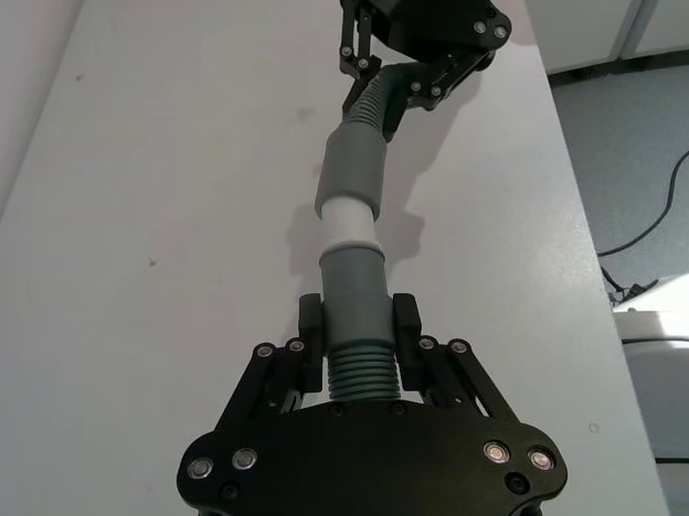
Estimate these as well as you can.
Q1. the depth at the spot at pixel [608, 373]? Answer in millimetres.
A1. 274 mm

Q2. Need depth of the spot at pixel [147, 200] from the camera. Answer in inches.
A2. 15.4 in

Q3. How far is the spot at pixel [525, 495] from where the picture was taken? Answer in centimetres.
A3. 10.0 cm

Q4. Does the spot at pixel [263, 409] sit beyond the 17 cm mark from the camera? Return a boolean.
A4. false

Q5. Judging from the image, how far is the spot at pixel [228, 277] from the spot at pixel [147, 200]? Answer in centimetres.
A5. 12.2 cm

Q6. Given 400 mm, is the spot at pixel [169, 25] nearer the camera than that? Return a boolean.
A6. false

